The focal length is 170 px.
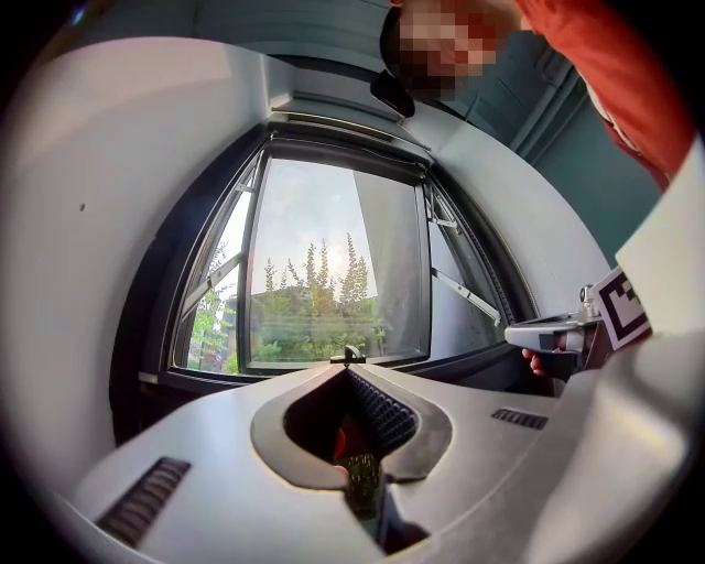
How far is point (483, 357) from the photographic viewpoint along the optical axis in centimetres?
23.5

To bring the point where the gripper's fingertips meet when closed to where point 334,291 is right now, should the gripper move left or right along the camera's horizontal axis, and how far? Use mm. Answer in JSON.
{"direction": "left", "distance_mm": 68}

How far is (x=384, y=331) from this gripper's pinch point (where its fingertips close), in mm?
527

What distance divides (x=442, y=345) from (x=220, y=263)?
0.82m

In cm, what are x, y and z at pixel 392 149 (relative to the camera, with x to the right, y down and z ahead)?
(16.7, -53.9, 57.0)

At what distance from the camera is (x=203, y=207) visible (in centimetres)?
21.6

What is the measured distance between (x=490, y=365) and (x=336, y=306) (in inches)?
17.78

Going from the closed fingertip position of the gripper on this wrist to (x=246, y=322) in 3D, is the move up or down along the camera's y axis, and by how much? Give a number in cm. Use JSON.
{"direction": "down", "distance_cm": 7.3}

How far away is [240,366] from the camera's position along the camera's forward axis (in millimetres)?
413

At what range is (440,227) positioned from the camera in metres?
0.61

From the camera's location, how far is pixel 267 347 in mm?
481

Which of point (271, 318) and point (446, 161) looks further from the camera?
point (446, 161)

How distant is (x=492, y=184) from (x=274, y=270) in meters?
0.78

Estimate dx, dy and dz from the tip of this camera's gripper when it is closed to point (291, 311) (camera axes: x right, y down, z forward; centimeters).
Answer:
(-20.3, 4.4, 40.5)

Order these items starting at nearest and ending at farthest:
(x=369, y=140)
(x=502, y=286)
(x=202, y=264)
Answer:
(x=202, y=264)
(x=502, y=286)
(x=369, y=140)

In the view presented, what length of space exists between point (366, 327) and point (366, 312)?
0.183 ft

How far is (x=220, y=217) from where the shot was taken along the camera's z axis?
1.027ft

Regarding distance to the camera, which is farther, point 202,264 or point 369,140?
point 369,140

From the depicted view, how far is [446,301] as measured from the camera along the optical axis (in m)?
0.61

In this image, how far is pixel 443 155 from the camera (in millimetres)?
608

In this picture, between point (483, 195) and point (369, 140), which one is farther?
point (369, 140)

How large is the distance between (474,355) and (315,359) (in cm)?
45.8

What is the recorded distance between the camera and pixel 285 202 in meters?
0.53

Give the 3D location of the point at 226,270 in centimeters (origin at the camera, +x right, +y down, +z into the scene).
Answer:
(-30.6, -2.5, 35.1)

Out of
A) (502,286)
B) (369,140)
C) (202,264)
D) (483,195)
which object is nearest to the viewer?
(202,264)

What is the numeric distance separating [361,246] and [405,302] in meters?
0.28

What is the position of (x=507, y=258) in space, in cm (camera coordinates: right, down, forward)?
(44.8, -6.5, 37.8)
